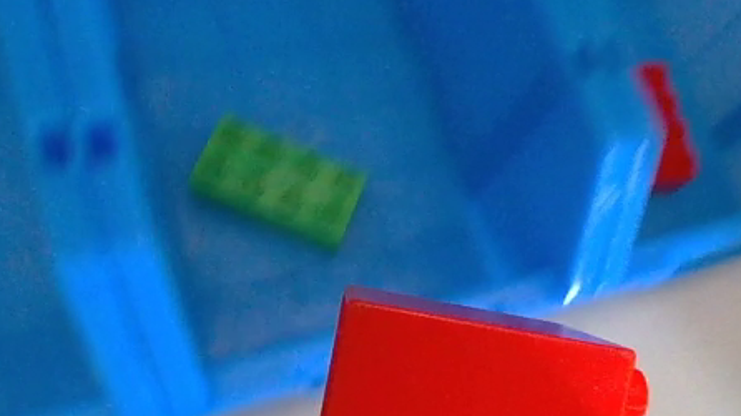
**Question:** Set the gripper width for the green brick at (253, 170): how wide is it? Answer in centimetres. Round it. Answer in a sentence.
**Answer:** The green brick at (253, 170) is approximately 3 cm in width.

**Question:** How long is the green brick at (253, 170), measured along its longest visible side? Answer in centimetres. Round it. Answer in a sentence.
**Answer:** The longest visible dimension of the green brick at (253, 170) is 6 cm.

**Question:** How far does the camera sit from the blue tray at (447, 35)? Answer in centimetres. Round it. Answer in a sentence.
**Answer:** Measured from the camera, the blue tray at (447, 35) is 28 cm away.

